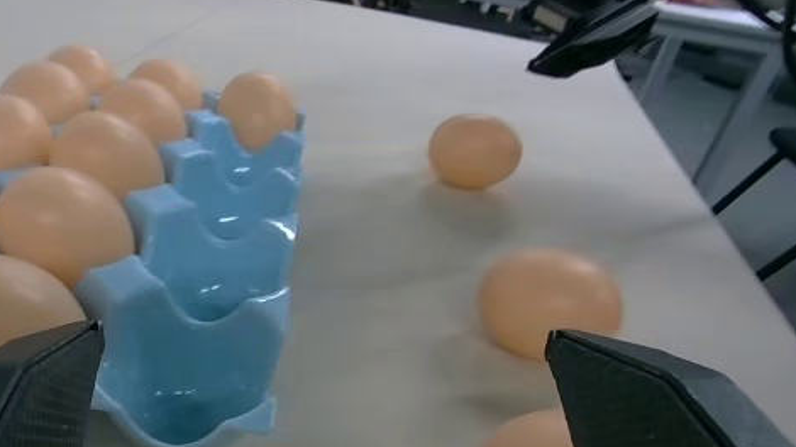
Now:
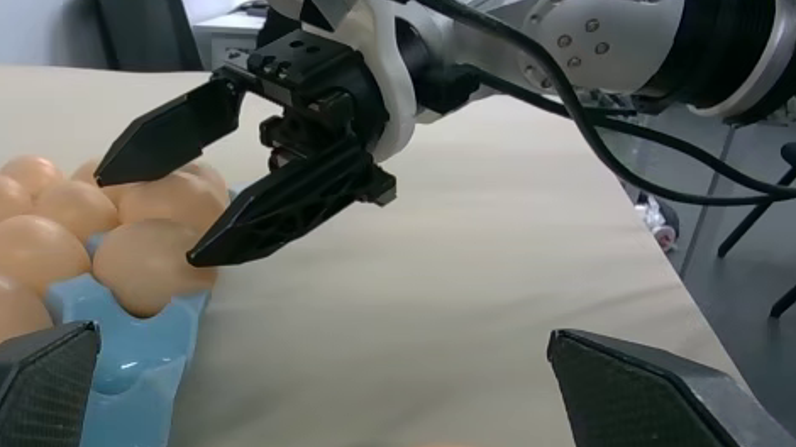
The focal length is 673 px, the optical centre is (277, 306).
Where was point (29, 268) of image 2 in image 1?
[105, 171]
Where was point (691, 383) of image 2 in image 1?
on the gripper
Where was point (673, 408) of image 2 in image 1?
on the gripper
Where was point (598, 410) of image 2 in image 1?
on the gripper
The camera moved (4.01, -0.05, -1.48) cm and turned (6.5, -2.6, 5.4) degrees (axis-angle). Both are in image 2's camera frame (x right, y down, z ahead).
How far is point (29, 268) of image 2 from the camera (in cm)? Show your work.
Match in image 1: (105, 171)
Lens distortion: small
Corrected for the turn = (105, 171) rotated by (-6.5, 2.6, -5.4) degrees = (131, 265)
Disparity in x = 131 − 29 = 102 px
Pixels from centre = 131 − 277 = -146 px
Depth = (focal length × move right − pixels from centre × move ahead) / disparity = (673 × 4.01 − (-146) × (-1.48)) / 102 = (2698.73 − 216.08) / 102 = 2482.65 / 102 = 24.3 cm
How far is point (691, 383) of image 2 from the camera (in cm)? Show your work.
Match in image 1: it moves with the camera, so can't triangulate
Depth by eye ≈ 7.2 cm
